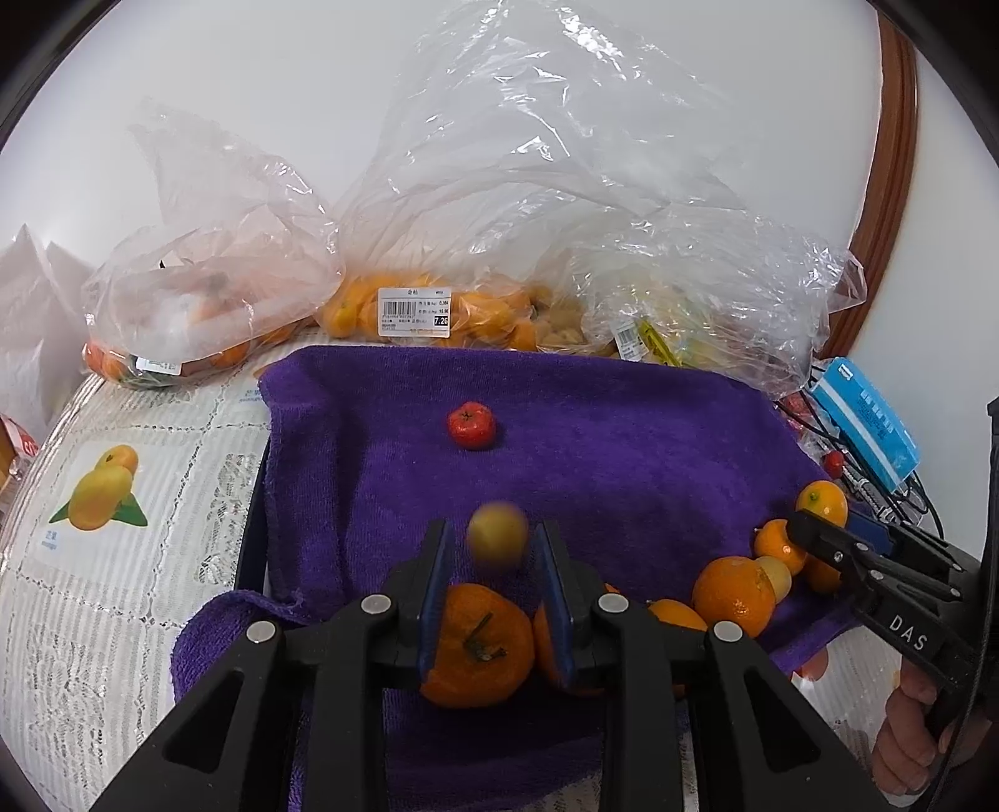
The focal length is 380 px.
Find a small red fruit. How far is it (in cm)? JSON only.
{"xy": [469, 424], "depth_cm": 19.4}
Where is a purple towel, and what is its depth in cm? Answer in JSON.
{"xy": [657, 469], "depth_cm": 21.9}
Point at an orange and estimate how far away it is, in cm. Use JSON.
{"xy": [733, 590], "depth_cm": 12.8}
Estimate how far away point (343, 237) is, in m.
0.161
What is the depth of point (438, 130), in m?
0.149
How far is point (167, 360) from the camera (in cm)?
17.6
